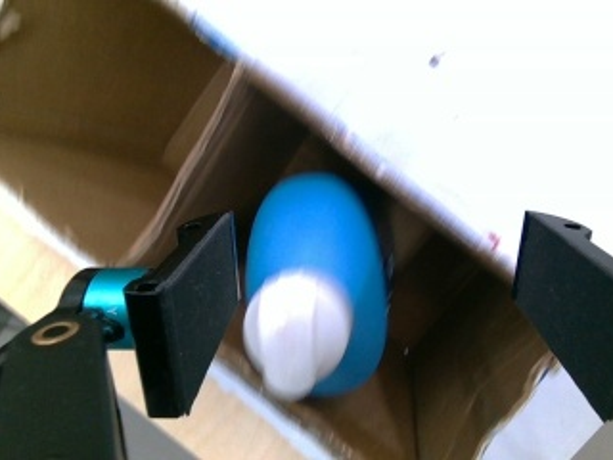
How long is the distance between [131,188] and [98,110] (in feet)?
0.165

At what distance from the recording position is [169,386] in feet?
0.248

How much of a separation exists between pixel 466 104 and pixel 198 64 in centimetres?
19.2

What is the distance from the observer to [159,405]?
77mm

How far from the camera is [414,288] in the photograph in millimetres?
302

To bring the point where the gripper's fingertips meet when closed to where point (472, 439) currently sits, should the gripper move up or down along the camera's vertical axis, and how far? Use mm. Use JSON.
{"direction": "down", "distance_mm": 72}

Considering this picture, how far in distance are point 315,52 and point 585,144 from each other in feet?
0.666

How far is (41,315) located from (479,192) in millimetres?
399

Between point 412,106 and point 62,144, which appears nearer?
point 62,144

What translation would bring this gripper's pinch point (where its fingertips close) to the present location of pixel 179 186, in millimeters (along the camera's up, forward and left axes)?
(23, 43, 65)

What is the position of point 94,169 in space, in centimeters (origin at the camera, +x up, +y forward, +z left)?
(3.3, 23.6, 11.5)

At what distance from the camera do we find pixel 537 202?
0.283 meters

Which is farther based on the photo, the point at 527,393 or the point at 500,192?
the point at 500,192

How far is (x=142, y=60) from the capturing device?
0.253m

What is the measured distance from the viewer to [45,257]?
394 millimetres

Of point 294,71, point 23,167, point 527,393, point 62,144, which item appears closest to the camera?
point 527,393

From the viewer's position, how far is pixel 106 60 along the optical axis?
0.232 meters

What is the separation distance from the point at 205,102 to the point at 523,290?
28.3 centimetres

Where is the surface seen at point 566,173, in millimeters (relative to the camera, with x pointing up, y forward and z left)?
(40, 277, -182)

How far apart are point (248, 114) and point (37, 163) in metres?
0.104

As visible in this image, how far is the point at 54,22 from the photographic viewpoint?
0.194m

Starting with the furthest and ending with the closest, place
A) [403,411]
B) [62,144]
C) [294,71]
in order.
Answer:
1. [294,71]
2. [62,144]
3. [403,411]

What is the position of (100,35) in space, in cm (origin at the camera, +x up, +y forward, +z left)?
(9.8, 21.8, 10.4)

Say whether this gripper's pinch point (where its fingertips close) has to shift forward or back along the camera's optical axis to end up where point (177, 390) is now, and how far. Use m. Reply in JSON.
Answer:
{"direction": "back", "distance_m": 0.036}

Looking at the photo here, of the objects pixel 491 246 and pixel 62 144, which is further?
pixel 491 246

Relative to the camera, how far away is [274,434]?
0.353 meters

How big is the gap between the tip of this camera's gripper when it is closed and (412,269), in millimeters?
199
